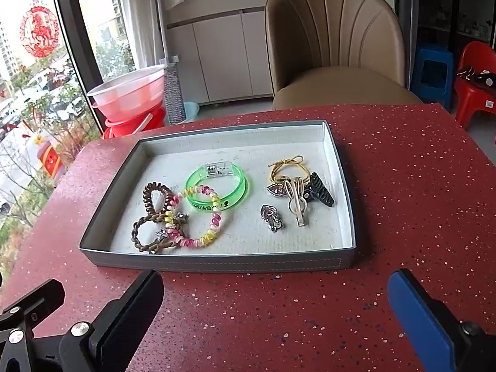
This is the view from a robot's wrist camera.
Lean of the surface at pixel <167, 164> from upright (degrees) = 89
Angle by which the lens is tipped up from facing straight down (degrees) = 48
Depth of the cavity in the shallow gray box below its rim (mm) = 31
